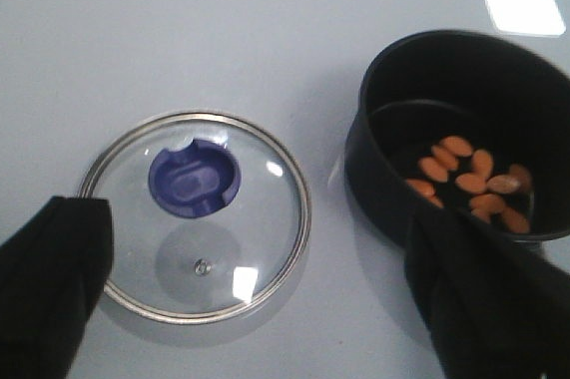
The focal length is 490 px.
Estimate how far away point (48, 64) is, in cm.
43.6
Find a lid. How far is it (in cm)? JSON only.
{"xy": [207, 194], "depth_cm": 32.6}
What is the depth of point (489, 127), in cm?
42.2
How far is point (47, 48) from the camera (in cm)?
44.5
